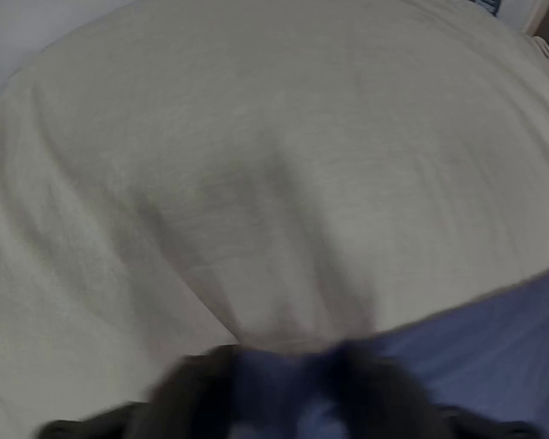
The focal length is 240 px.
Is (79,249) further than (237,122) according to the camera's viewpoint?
No

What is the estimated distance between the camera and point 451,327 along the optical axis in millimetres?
98

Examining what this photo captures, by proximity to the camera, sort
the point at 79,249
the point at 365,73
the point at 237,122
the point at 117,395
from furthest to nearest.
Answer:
the point at 365,73 → the point at 237,122 → the point at 79,249 → the point at 117,395

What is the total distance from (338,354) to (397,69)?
0.775 ft

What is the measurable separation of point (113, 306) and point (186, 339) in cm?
4.5

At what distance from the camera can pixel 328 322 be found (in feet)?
0.338

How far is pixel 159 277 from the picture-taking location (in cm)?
11.2

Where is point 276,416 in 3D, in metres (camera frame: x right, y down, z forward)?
(0.000, 0.088, 0.086)

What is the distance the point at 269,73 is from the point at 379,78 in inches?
3.62

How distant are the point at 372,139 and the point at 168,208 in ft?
0.428

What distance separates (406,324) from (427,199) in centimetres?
7.5

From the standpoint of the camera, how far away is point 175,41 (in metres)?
0.218

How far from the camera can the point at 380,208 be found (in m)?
0.126

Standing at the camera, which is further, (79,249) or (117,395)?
(79,249)

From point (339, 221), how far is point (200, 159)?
0.290 ft

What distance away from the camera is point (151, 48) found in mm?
217

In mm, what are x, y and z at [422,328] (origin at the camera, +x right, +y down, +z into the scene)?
(74, 53, 99)

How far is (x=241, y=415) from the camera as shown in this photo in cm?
8.6

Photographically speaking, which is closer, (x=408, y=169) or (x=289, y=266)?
(x=289, y=266)

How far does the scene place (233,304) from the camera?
107 millimetres

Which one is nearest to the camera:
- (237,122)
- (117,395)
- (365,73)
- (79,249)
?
(117,395)

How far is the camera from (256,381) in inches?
3.67

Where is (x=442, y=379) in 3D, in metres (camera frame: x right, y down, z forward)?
(0.086, 0.081, 0.087)
